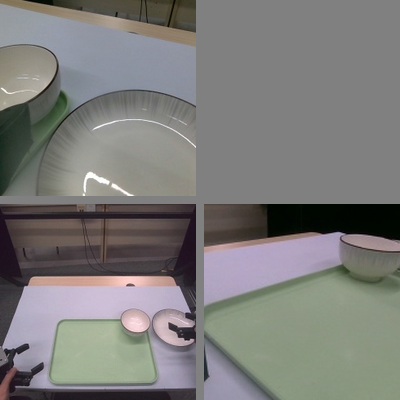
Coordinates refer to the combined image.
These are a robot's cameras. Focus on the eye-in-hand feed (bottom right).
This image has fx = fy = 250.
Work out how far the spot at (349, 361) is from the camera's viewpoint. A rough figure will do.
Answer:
24 cm.
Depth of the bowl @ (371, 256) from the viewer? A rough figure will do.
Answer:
39 cm.
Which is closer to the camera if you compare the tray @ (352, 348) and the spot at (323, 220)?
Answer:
The tray @ (352, 348).
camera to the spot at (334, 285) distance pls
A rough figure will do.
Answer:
40 cm.
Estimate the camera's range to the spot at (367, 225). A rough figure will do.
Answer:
97 cm.
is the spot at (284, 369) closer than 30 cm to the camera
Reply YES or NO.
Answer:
YES.
